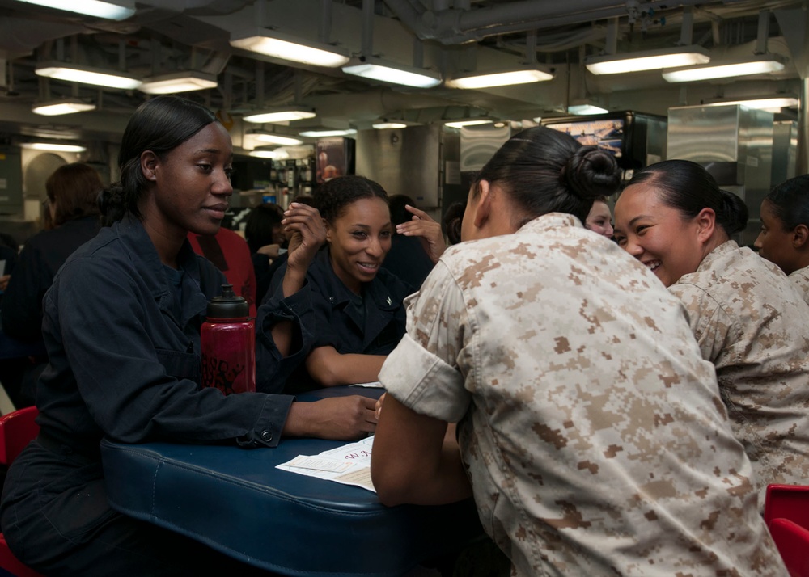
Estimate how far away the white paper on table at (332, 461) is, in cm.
150.6
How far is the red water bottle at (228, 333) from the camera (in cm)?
183.6
